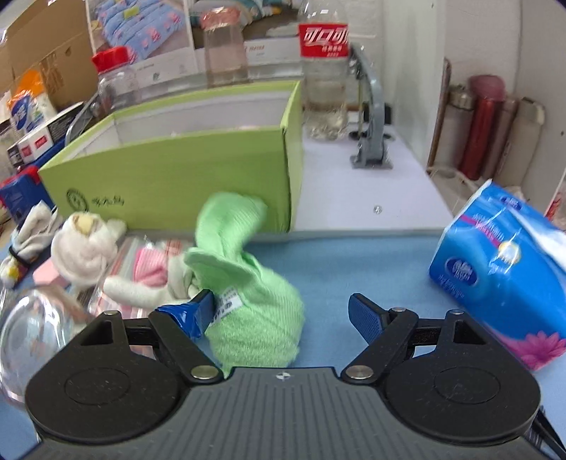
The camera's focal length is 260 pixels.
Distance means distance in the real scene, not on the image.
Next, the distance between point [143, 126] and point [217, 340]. ~0.323 m
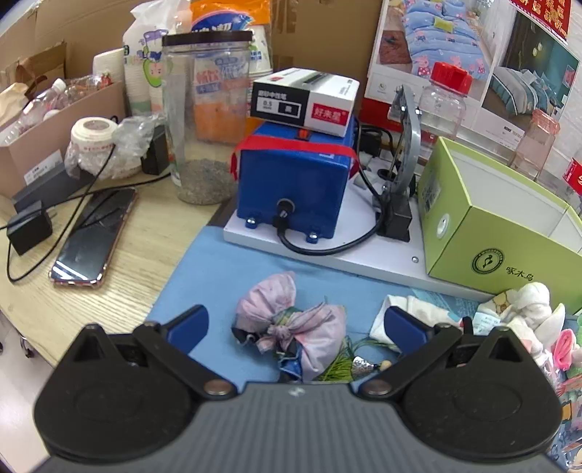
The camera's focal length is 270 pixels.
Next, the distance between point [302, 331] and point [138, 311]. ~0.149 m
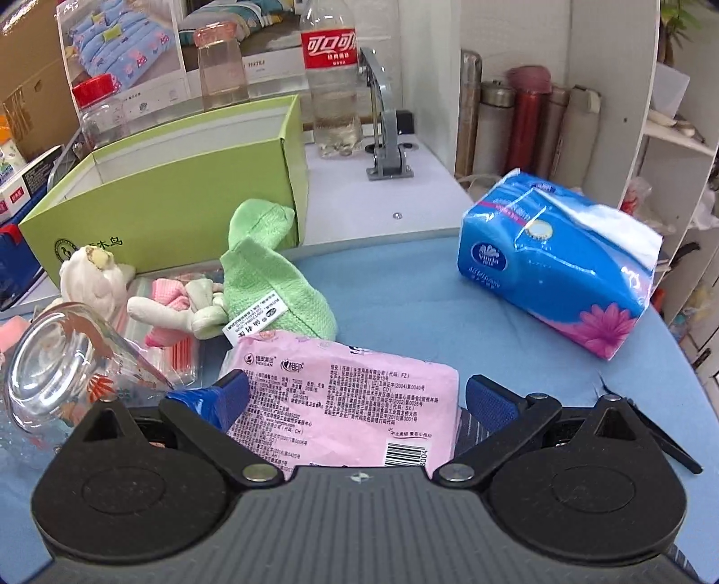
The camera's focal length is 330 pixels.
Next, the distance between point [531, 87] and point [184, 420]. ~0.611 m
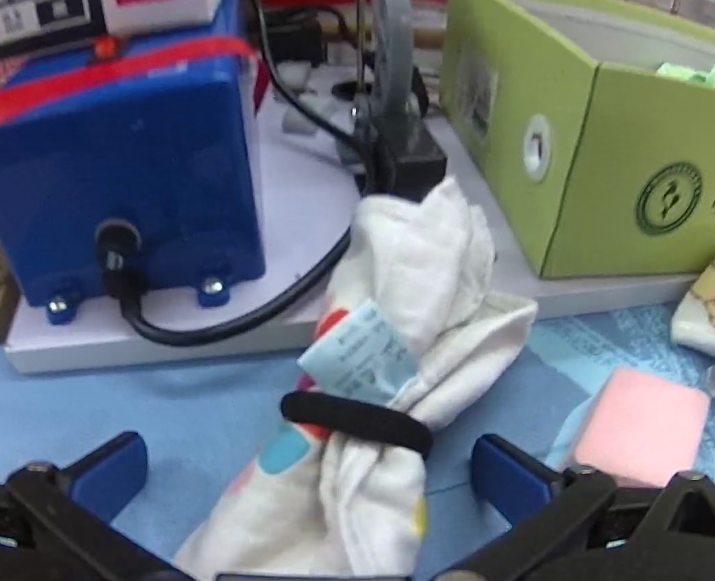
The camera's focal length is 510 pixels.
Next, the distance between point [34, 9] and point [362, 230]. ~0.157 m
